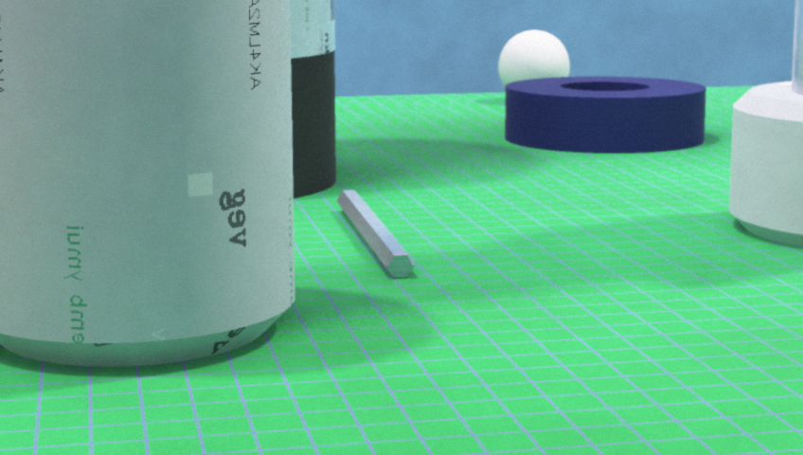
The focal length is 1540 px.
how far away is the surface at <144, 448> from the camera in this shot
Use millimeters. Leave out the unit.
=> 233
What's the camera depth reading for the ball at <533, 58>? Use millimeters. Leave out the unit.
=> 652
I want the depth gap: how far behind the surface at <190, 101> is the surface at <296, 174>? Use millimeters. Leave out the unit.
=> 175
